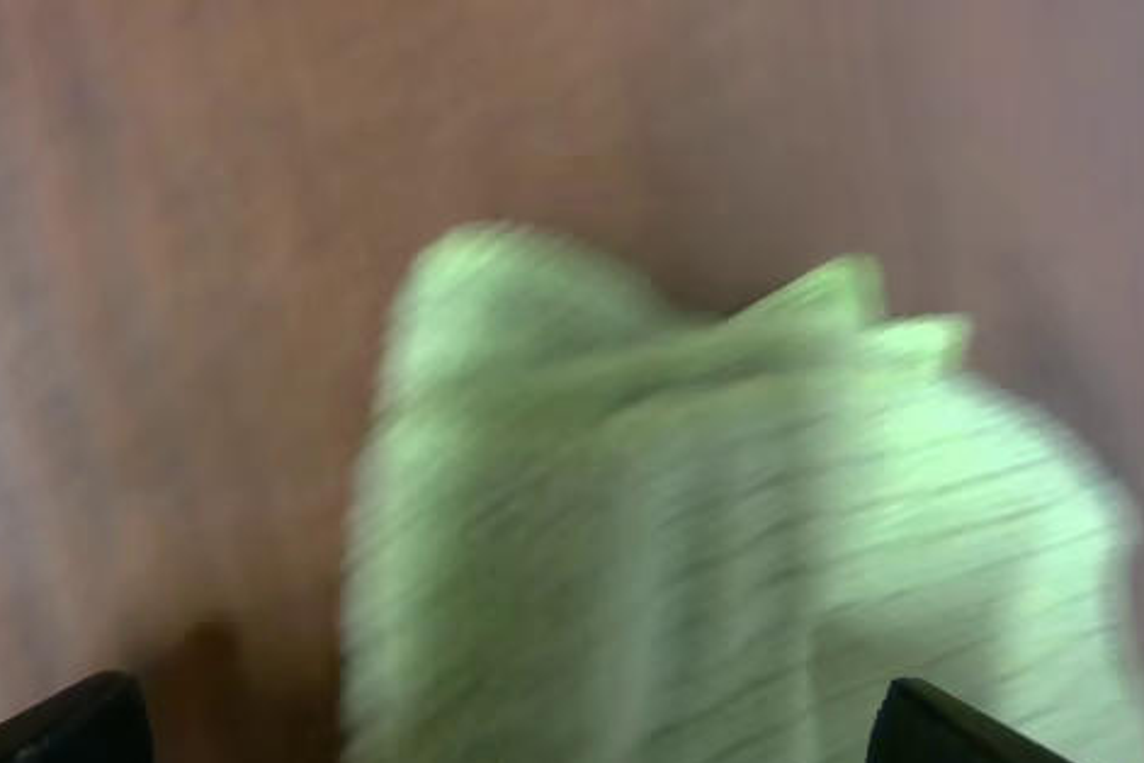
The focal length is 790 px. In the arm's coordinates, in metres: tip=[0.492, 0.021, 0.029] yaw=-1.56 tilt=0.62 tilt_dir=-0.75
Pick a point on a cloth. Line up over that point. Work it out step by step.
Cloth: pixel (715, 521)
Where the gripper would land: (399, 645)
Gap right in the picture ≈ 0.059 m
Gap up in the picture ≈ 0.018 m
Picture right, in the arm's axes = (cos(yaw), sin(yaw)) = (cos(-1.56), sin(-1.56)) = (0.011, -1.000)
Picture up, in the arm's axes = (-sin(yaw), cos(yaw)) = (1.000, 0.011)
Move = gap right · picture right + gap up · picture up = 0.059 · (0.011, -1.000) + 0.018 · (1.000, 0.011) = (0.019, -0.059) m
New position = tip + move = (0.492, 0.021) + (0.019, -0.059) = (0.511, -0.038) m
Distance to move = √(0.019² + (-0.059)²) = 0.062 m
Already lined up (within 0.02 m)? 0.062 ≥ 0.02, so no
